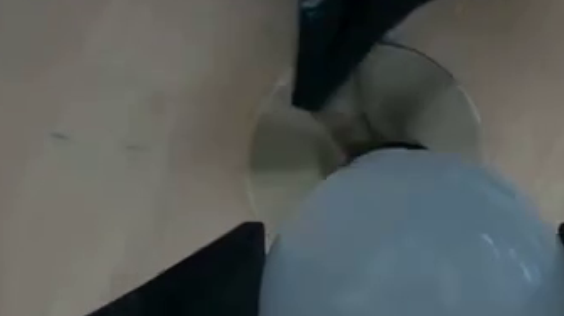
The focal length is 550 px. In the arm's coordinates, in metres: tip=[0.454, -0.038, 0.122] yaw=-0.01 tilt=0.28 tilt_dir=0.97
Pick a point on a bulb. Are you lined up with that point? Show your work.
Bulb: at (413, 298)
Going straight down, the gripper lands at: (408, 242)
Error right in the image ~ -0.004 m
Error up in the image ~ -0.004 m
Image right, in the arm's axes = (cos(yaw), sin(yaw)) = (cos(-0.01), sin(-0.01)) = (1.000, -0.010)
Image up, in the arm's axes = (-sin(yaw), cos(yaw)) = (0.010, 1.000)
Move = error right * image right + error up * image up = -0.004 * (1.000, -0.010) + (-0.004) * (0.010, 1.000) = (-0.004, -0.004) m
New position = tip + move = (0.454, -0.038) + (-0.004, -0.004) = (0.450, -0.042) m
Length of the move = sqrt((-0.004)**2 + (-0.004)**2) = 0.006 m
Lined up (within 0.02 m)? 0.006 < 0.02, so yes
